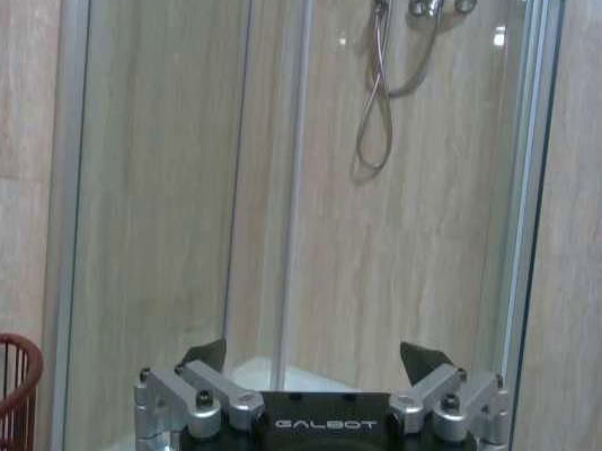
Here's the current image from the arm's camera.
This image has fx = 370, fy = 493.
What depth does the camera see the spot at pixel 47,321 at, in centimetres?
about 66.9 cm

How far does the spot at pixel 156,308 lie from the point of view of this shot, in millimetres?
about 624 mm

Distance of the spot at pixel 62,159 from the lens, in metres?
about 0.668 m

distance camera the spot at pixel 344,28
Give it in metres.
about 1.355 m

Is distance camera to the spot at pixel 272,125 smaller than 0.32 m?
no

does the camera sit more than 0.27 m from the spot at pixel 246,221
yes

